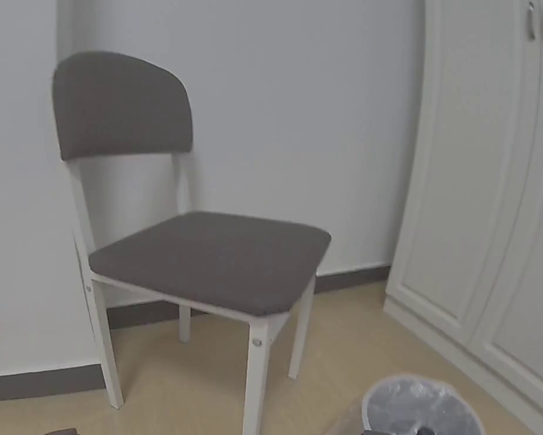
Can you tell if the surface at [335, 296] is closer to the camera than the surface at [328, 48]?
No.
The surface at [341, 158] is less than 0.7 m from camera, true?
No.
What's the camera's distance to the surface at [408, 241]? I need it in m. Roughly is fine.
Approximately 1.10 m.
